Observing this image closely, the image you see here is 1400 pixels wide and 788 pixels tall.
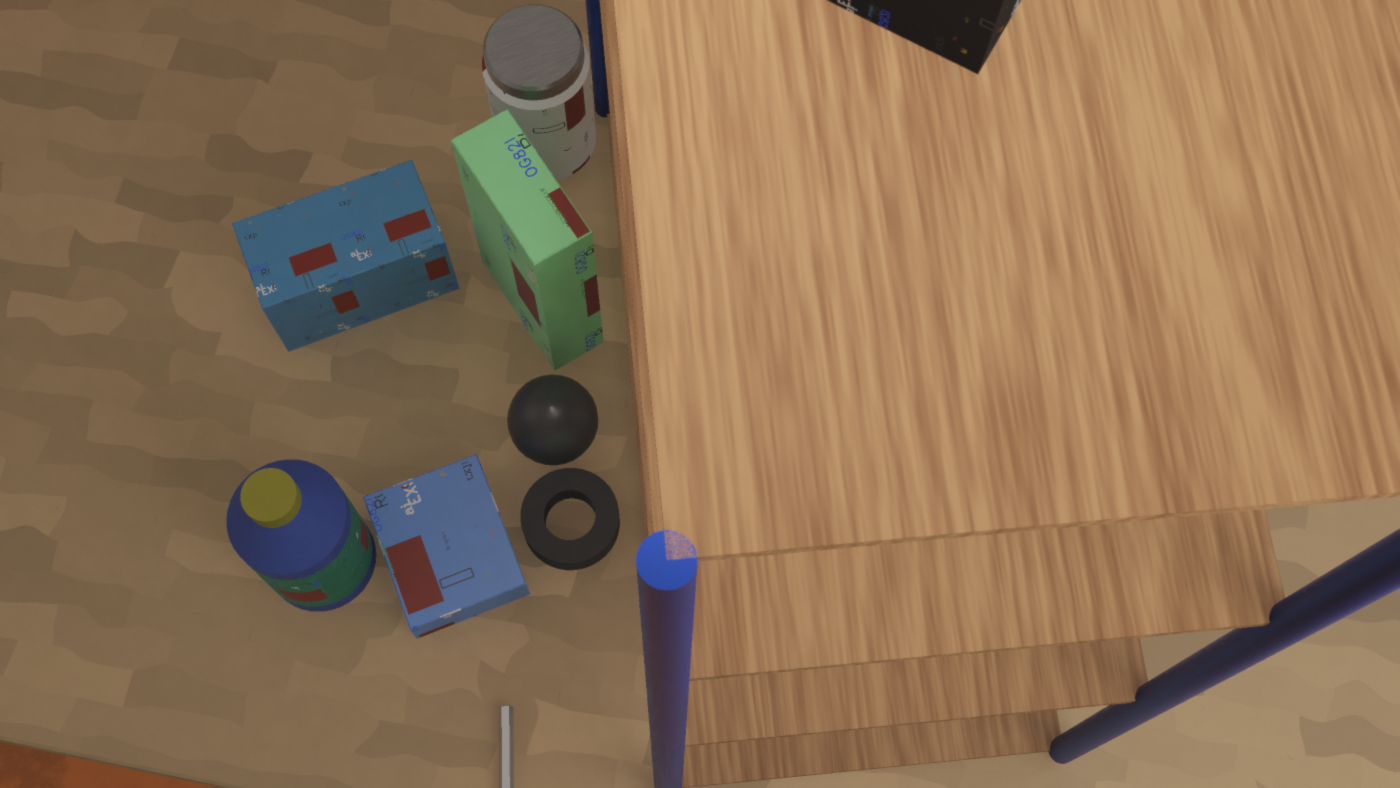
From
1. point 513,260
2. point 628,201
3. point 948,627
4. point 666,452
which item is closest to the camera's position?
point 666,452

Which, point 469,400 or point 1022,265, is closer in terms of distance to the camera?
point 1022,265

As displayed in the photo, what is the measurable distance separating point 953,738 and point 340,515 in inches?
15.15

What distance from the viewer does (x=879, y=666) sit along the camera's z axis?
78.6cm

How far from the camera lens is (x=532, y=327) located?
1.022 metres

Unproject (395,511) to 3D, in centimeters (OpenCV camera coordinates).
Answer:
(-18.6, 7.2, 97.6)

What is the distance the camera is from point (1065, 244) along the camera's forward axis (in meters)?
0.455

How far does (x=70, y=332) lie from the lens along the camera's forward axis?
104.3cm

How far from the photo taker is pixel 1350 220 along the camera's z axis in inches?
18.07

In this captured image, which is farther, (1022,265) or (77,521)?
(77,521)

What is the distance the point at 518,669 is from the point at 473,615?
0.142ft

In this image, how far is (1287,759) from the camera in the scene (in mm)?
963

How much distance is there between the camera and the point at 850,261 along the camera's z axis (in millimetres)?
452

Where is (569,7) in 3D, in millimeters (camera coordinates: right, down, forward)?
(-93, -274, 1134)

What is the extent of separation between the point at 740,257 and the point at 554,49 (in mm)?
567

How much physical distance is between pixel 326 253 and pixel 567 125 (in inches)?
6.77

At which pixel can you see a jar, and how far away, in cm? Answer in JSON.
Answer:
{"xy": [542, 83], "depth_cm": 97.4}

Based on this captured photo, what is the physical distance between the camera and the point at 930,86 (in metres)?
0.471
